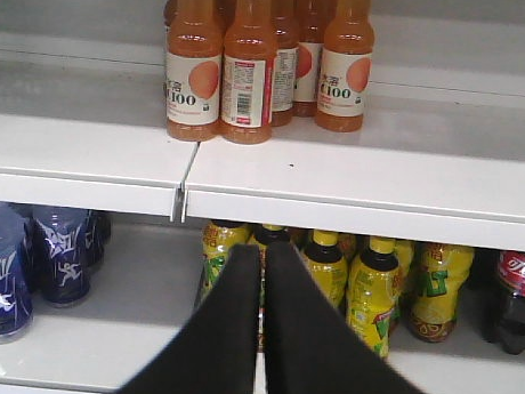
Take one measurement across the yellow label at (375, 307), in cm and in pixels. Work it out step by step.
Actual size ≈ 5.7 cm
Endpoints: (347, 303), (393, 311)
Size in the image = √((393 − 347)² + (311 − 303)²) = 47 px
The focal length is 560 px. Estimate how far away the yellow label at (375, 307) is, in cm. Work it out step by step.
Distance from the camera = focal length × actual size ÷ size in the image = 560 × 5.7 ÷ 47 = 67.9 cm
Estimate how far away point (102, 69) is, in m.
0.890
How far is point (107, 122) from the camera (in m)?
0.714
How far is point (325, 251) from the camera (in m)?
0.697
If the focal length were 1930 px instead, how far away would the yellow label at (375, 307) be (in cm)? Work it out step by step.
Distance from the camera = focal length × actual size ÷ size in the image = 1930 × 5.7 ÷ 47 = 234.1 cm
